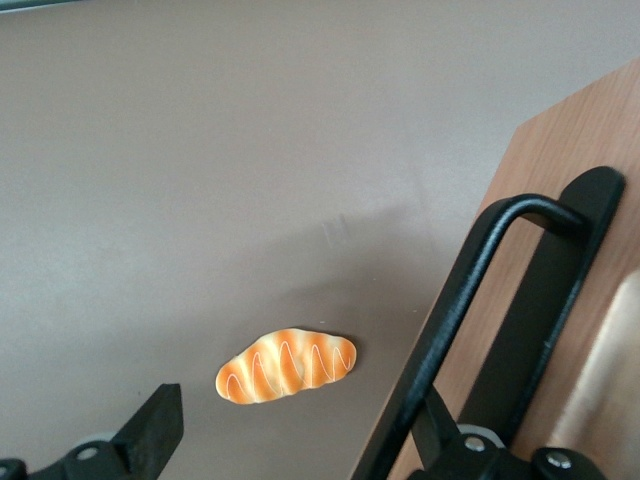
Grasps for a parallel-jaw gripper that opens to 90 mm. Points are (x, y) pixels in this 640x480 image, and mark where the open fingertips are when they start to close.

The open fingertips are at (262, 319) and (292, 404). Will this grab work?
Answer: Yes

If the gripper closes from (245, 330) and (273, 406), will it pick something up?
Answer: Yes

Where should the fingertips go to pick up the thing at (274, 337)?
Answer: [[267, 324], [295, 397]]

